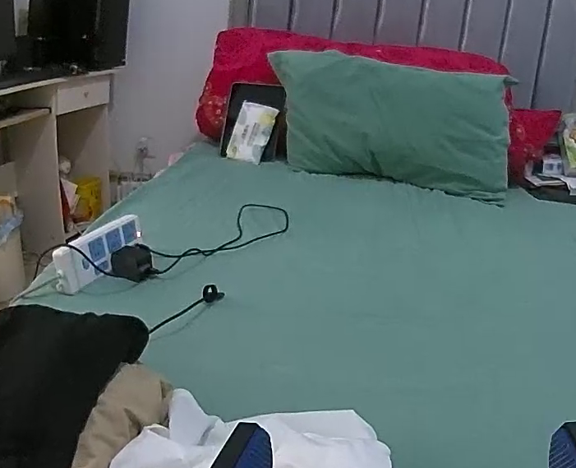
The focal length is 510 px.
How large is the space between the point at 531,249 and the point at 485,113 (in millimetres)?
442

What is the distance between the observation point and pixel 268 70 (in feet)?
4.873

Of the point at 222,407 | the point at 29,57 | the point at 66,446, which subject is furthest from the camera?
the point at 29,57

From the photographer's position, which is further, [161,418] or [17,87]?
[17,87]

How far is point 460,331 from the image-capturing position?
67.8 cm

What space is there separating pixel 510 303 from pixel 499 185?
595mm

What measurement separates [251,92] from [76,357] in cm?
117.7

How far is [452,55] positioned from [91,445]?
152.1 centimetres

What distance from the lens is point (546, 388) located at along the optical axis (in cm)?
54.8

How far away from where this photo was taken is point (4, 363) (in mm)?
444

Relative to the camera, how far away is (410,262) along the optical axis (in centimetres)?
88.1

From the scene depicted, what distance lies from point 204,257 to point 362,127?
25.05 inches

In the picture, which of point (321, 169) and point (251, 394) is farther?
point (321, 169)

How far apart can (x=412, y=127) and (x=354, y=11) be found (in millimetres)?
776

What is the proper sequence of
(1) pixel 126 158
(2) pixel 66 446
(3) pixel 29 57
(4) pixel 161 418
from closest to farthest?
1. (2) pixel 66 446
2. (4) pixel 161 418
3. (3) pixel 29 57
4. (1) pixel 126 158

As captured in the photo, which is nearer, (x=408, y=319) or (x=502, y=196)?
(x=408, y=319)

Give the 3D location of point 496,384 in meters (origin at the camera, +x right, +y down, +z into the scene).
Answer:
(0.252, 0.184, 0.562)

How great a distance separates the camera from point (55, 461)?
1.152 ft

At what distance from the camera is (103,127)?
191.8cm

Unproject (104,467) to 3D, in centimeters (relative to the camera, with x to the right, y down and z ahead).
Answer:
(-16.2, 18.3, 37.1)

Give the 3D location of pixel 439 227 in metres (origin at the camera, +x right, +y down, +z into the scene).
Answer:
(0.324, -0.017, 1.057)

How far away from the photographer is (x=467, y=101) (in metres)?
1.243

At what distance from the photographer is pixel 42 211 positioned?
1772 millimetres
